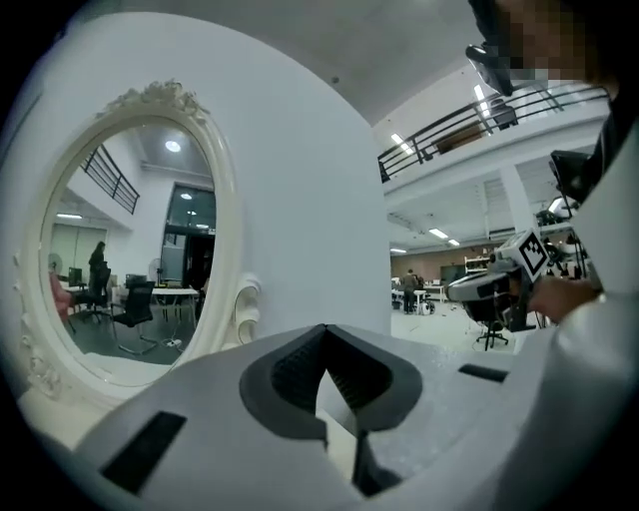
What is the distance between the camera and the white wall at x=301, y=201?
I'd say 0.393 m.
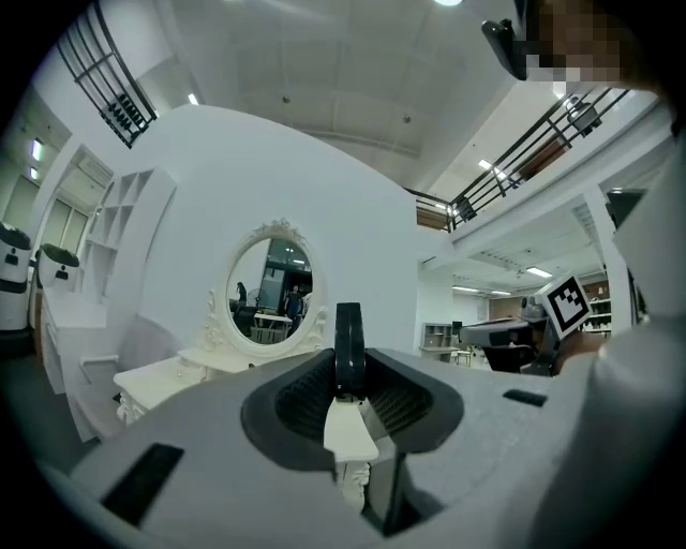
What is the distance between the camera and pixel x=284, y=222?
I'd say 0.796 m.
